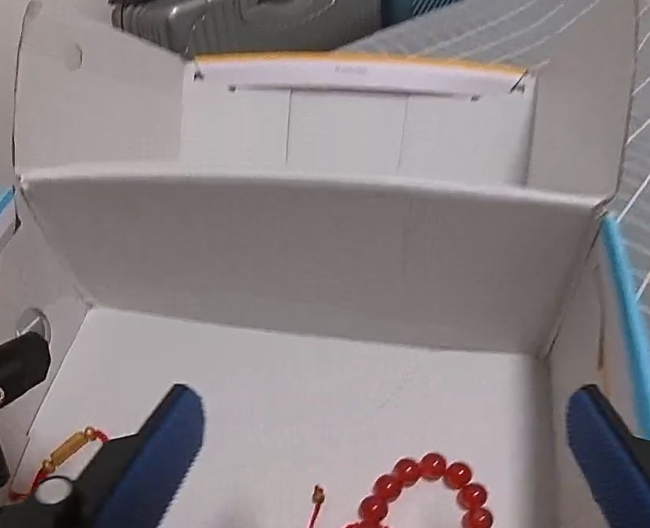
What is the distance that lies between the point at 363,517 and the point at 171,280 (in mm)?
180

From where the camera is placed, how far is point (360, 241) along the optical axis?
0.238 meters

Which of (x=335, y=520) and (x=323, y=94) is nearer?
(x=335, y=520)

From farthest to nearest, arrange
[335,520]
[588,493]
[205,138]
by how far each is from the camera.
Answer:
[205,138], [335,520], [588,493]

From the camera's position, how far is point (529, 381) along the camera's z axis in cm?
26.2

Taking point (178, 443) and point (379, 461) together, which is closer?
point (178, 443)

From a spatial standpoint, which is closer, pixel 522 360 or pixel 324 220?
pixel 324 220

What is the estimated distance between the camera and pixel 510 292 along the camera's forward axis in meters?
0.240

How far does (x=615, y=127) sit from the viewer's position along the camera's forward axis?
0.623ft

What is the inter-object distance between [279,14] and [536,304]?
0.639 metres

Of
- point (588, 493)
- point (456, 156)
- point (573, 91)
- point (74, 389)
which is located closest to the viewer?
point (588, 493)

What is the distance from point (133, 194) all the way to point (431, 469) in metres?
0.213

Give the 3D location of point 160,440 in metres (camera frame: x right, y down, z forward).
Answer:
(-0.035, 0.036, 0.092)

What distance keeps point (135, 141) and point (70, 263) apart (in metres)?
0.138

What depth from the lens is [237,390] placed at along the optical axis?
11.12 inches

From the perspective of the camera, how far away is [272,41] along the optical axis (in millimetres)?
704

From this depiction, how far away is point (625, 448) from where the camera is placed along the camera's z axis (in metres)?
0.077

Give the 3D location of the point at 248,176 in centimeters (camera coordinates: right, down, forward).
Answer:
(-3.7, -4.1, 22.5)

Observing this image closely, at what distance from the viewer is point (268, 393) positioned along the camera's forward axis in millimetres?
280

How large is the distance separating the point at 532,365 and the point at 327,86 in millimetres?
306

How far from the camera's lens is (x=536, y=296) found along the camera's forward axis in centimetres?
23.8

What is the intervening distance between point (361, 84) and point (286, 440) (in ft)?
1.037

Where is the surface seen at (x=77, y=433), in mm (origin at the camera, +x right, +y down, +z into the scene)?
(-158, 104, 262)
